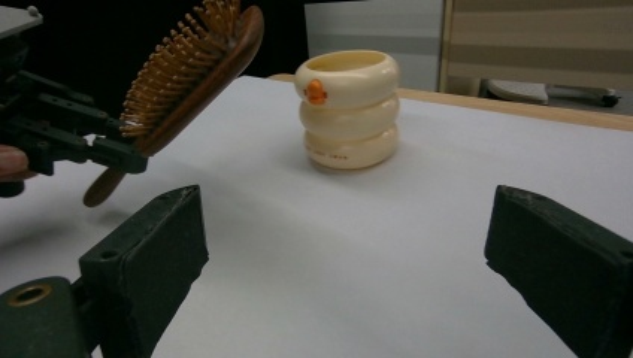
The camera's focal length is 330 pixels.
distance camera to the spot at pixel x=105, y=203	336 millimeters.
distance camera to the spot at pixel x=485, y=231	238 millimeters.
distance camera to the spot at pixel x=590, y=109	1599 millimeters.
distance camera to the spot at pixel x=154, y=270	69 millimeters.
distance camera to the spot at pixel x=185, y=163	391 millimeters.
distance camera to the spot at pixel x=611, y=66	1086 millimeters.
